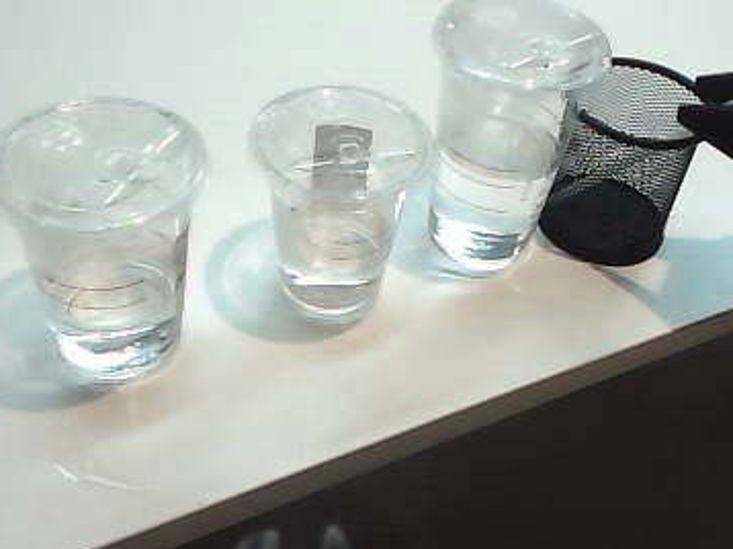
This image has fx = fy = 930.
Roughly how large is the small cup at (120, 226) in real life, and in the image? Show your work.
Actual size ≈ 13.8 cm
Endpoints: (67, 103), (173, 347)
Size in the image = √((173 − 67)² + (347 − 103)²) = 266 px
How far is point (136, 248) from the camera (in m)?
0.42
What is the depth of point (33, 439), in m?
0.45
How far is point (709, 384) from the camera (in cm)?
147.4
